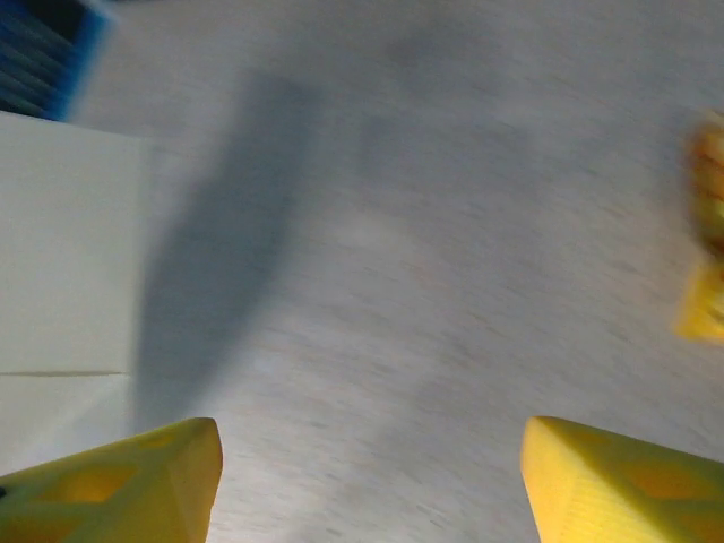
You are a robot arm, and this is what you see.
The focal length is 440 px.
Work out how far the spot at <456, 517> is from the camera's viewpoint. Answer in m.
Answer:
0.287 m
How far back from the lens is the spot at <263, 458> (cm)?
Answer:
35.4 cm
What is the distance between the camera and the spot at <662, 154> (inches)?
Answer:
11.6 in
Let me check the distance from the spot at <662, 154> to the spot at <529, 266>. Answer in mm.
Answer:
114 mm
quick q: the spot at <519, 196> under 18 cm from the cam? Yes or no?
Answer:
No
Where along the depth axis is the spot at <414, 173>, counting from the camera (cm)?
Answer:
36.8 cm
